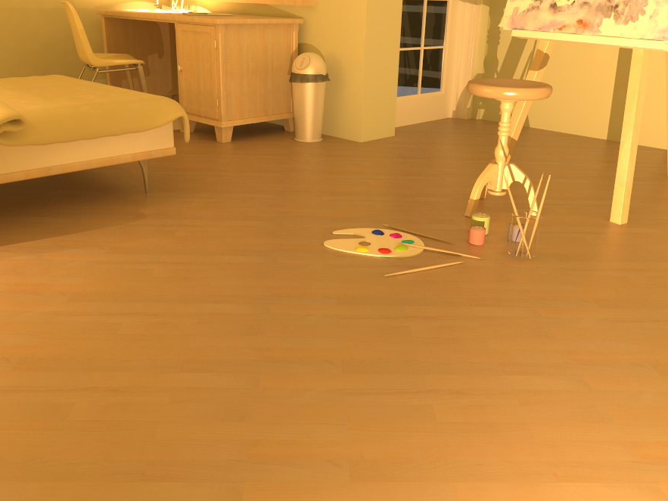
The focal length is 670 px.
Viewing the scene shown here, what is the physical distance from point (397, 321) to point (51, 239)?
1352mm

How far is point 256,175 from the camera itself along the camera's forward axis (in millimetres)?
3407

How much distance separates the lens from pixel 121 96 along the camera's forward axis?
2932mm

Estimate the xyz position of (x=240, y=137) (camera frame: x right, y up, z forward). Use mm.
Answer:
(-593, 721, 4278)

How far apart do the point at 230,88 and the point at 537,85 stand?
1969mm

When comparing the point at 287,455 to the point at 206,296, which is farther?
the point at 206,296

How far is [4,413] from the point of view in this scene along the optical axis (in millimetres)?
1461

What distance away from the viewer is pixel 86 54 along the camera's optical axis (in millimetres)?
4134

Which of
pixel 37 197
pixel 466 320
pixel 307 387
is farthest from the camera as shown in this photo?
pixel 37 197

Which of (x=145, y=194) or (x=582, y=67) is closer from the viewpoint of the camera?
(x=145, y=194)

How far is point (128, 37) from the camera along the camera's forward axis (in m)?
4.87

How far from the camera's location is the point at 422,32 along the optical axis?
15.5 feet

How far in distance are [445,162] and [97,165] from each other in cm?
191

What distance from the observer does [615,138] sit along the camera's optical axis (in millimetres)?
4513

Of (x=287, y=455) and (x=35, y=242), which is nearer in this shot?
(x=287, y=455)

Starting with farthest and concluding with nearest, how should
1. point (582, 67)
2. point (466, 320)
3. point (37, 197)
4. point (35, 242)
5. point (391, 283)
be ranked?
point (582, 67)
point (37, 197)
point (35, 242)
point (391, 283)
point (466, 320)

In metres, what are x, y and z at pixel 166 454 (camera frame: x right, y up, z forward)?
(-0.33, -0.41, 1.35)

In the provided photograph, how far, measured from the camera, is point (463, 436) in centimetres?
143

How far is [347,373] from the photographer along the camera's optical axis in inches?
65.0

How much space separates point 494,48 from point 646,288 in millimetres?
3223

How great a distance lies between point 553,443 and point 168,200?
2056 millimetres

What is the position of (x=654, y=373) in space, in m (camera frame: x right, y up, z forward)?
(0.81, -0.31, 1.69)

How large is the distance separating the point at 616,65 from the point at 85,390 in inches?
159
